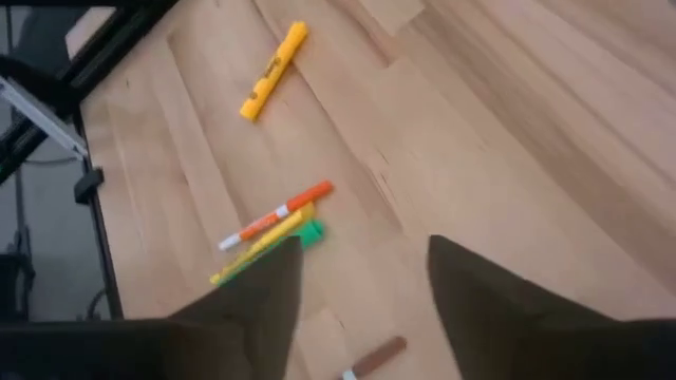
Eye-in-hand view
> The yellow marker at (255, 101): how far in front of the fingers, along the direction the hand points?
Approx. 28.2 centimetres.
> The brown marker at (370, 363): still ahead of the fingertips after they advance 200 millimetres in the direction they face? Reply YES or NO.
NO.
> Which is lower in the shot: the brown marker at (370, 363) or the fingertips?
The brown marker at (370, 363) is lower in the shot.
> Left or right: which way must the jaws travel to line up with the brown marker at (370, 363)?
Confirmed: right.
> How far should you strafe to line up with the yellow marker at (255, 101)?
Looks like 9.7 centimetres to the left.
